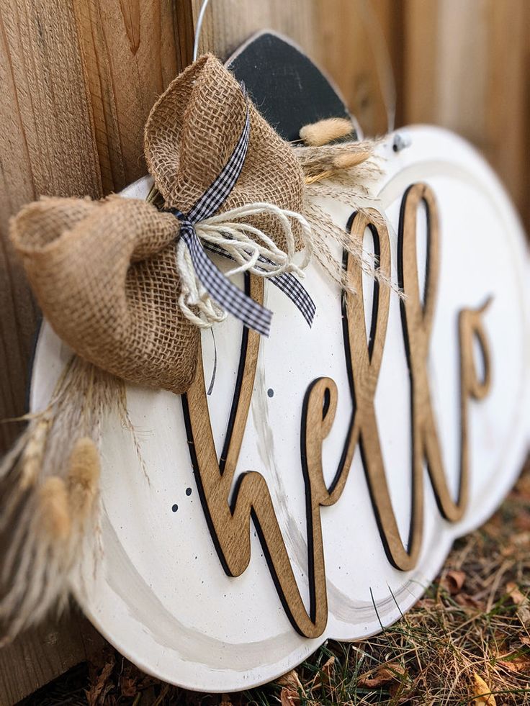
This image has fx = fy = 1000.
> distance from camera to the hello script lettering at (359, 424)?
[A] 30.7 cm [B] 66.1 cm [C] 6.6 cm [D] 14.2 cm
[B]
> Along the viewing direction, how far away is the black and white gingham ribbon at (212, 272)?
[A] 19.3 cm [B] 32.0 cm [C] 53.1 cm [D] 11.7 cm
[C]
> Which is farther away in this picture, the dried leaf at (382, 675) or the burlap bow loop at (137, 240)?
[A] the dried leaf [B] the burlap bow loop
[A]
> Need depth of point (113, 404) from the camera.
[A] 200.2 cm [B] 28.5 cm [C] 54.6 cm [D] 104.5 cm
[C]
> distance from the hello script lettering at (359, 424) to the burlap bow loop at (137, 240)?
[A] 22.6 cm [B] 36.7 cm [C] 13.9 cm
[A]
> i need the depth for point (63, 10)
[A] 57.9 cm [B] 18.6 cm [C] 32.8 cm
[A]
